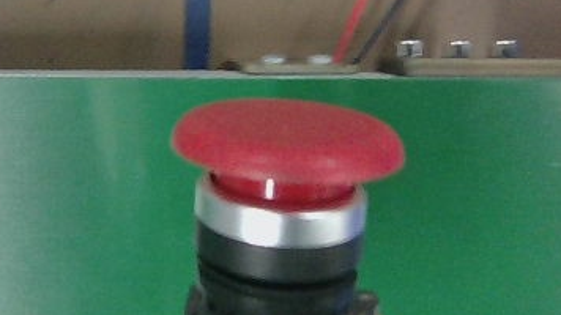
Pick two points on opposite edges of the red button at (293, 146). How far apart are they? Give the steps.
Physical size ~ 4.4 cm
Edge pixels: (172, 141), (403, 151)
Apparent size = sqrt((403 - 172)**2 + (151 - 141)**2) = 231 px
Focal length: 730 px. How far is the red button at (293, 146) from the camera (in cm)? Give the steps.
Distance = focal length * physical size / apparent size = 730 * 4.4 / 231 = 13.9 cm
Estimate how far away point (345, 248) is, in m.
0.134
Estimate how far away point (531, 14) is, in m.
0.283
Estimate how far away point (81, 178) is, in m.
0.217
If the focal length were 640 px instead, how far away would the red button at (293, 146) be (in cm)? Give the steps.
Distance = focal length * physical size / apparent size = 640 * 4.4 / 231 = 12.2 cm
